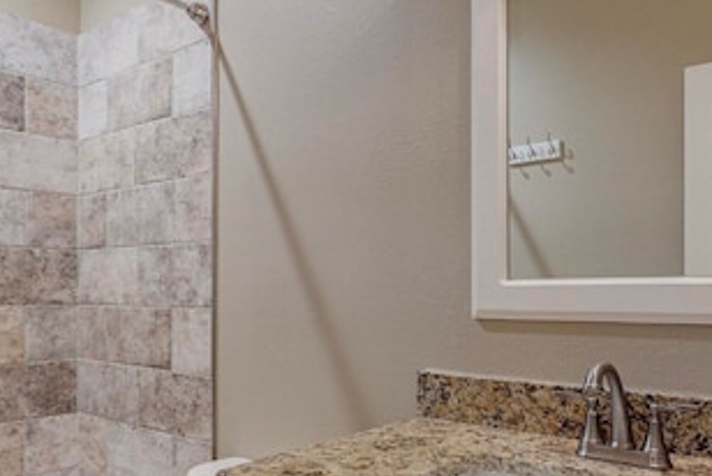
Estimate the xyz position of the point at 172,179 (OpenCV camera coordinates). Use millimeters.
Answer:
(-583, -181, 2141)

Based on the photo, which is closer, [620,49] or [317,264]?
[620,49]

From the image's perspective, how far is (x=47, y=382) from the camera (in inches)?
92.4

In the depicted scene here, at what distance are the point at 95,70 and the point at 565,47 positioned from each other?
1752 mm

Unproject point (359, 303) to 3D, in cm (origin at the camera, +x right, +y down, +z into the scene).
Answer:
(1, 17, 165)

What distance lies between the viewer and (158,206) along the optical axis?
218cm

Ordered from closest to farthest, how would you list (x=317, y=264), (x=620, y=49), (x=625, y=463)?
(x=625, y=463)
(x=620, y=49)
(x=317, y=264)

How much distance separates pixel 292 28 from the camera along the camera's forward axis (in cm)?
185

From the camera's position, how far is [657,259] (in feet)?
4.01

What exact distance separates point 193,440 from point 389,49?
4.15 feet

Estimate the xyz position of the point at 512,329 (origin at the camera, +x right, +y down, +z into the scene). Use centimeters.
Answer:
(32, 19, 138)

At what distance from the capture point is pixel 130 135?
229 cm

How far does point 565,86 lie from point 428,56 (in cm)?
33

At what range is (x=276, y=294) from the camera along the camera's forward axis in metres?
1.84

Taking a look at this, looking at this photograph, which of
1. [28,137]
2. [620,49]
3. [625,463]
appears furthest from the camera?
[28,137]

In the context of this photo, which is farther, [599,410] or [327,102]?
[327,102]

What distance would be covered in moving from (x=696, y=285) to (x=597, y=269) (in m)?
0.18

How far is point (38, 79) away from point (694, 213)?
2.17 metres

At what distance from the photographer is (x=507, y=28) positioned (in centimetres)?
144

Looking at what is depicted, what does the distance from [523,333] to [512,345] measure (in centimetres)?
4

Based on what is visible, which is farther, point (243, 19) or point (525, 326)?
point (243, 19)

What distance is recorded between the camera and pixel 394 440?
4.20 feet

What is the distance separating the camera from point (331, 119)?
5.70ft
